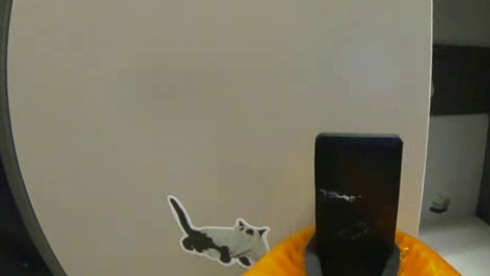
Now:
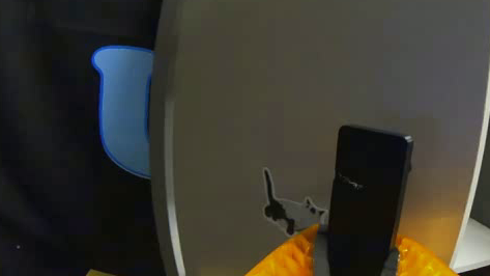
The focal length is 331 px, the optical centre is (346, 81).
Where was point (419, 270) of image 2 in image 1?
on the gripper
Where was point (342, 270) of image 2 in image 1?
on the gripper
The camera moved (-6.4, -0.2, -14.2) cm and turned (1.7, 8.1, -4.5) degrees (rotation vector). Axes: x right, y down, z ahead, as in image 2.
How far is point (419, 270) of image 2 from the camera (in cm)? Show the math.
Match in image 1: it moves with the camera, so can't triangulate
Depth by eye ~ 10.1 cm
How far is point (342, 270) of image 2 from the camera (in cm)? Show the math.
Match in image 1: it moves with the camera, so can't triangulate
Depth by eye ~ 11.8 cm
